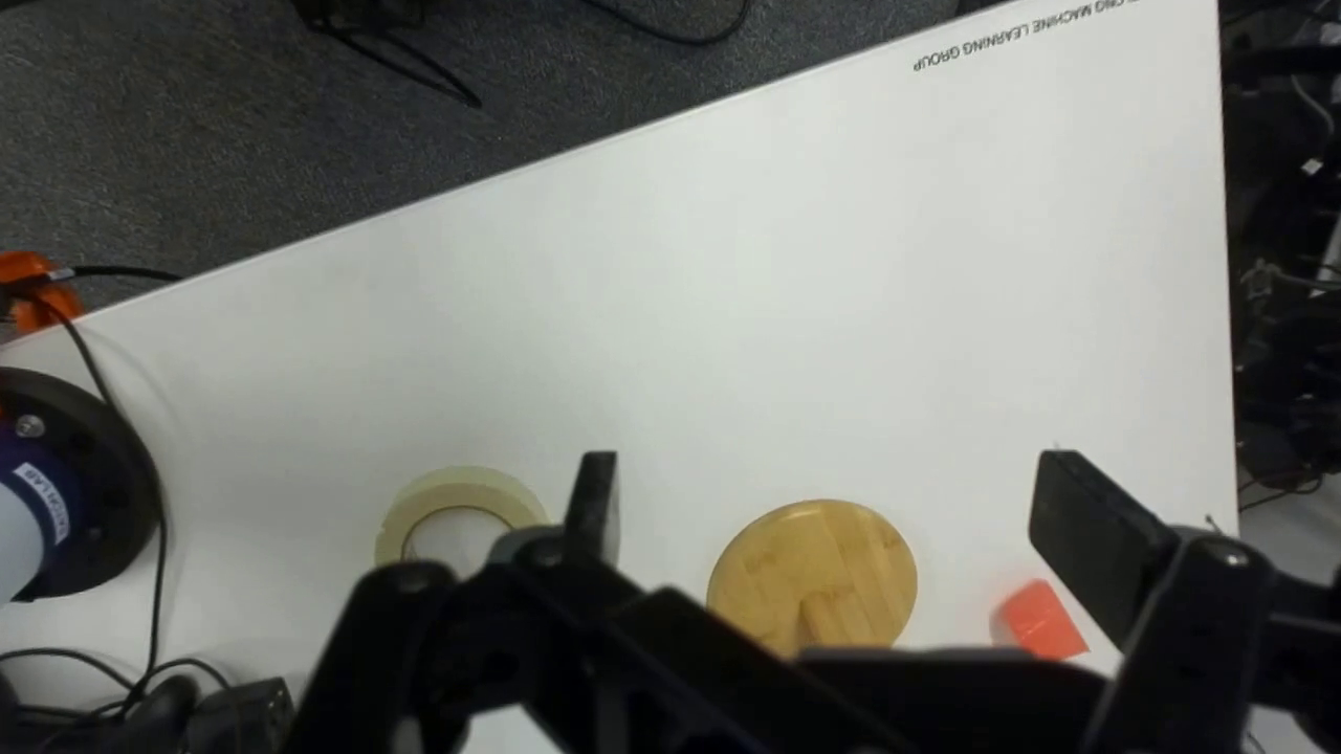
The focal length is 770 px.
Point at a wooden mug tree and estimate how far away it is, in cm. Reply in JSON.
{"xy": [813, 566], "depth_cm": 57.9}
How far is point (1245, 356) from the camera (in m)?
1.009
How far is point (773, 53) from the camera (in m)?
1.188
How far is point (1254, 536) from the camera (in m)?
1.044
